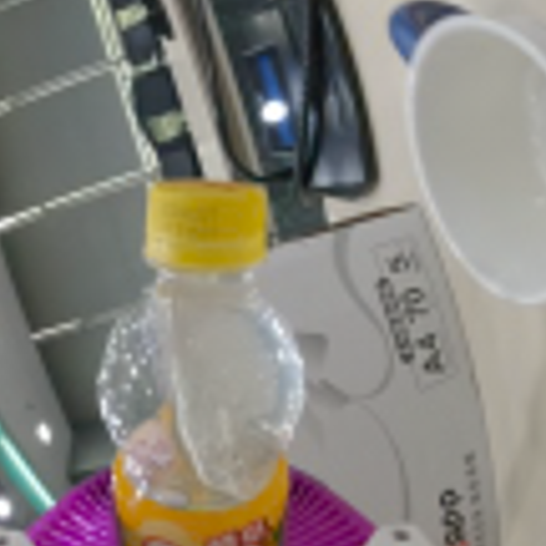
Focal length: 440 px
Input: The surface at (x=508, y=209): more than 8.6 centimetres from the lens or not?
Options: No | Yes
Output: Yes
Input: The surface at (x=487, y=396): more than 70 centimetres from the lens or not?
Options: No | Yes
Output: No
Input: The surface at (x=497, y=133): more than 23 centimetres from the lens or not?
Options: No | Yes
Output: No
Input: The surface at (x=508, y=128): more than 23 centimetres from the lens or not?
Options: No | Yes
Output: No
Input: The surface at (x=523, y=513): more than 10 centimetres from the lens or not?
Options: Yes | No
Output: Yes
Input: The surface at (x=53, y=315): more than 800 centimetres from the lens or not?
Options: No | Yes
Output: No
